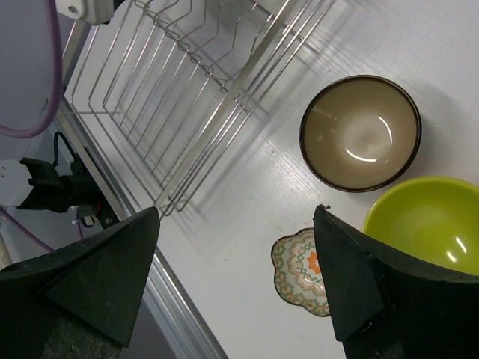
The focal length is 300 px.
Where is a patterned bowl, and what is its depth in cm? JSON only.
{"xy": [298, 278], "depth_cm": 37.0}
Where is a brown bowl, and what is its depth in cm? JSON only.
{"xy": [360, 134], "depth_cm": 32.5}
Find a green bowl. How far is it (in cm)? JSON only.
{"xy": [426, 217], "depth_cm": 26.3}
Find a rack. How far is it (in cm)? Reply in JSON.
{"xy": [170, 78], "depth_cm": 49.1}
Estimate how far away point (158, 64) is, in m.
0.504
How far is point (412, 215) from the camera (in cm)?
26.3
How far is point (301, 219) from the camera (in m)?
0.377
